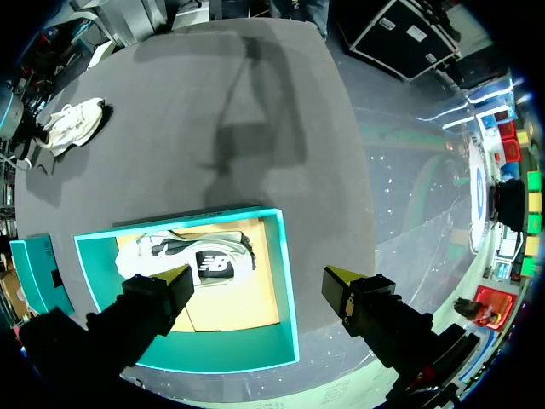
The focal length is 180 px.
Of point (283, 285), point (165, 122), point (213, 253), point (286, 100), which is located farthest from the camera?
point (286, 100)

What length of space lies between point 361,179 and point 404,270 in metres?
1.620

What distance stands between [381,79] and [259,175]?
2.002 m

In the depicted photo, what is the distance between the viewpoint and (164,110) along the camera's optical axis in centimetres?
33.2

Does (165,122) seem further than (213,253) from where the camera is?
Yes

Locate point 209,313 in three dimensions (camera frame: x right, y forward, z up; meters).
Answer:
(-0.129, 0.344, -0.250)

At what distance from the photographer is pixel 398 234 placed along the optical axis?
1.275 meters

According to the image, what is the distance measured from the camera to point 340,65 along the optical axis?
1186 mm

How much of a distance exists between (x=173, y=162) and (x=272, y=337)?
437 mm

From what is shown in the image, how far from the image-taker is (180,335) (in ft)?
1.045

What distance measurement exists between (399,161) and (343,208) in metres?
1.413

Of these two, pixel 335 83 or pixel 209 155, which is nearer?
pixel 209 155

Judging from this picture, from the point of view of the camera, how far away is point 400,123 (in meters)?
1.293

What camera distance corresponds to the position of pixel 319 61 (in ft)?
1.269

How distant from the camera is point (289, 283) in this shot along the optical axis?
23.4 centimetres

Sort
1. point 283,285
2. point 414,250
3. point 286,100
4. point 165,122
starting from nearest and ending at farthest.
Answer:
point 283,285 < point 165,122 < point 286,100 < point 414,250

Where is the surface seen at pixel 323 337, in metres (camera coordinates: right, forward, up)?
(0.358, 0.863, -0.842)

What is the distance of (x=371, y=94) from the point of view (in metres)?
1.234

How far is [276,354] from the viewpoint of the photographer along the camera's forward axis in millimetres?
265

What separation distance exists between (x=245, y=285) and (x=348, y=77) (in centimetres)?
174.1

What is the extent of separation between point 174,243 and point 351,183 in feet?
1.311

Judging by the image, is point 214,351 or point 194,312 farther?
point 194,312

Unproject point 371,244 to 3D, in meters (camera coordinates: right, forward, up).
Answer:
(0.280, 0.413, -0.107)
